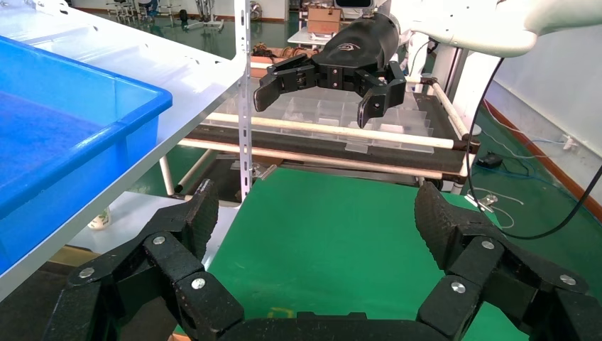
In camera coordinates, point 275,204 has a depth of 70.9cm.
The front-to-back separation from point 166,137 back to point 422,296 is 14.8cm.
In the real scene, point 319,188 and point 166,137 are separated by 44.8cm, point to point.
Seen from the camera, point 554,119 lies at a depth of 245.4cm.
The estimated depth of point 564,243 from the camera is 184.8cm.
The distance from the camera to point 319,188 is 76.8cm.
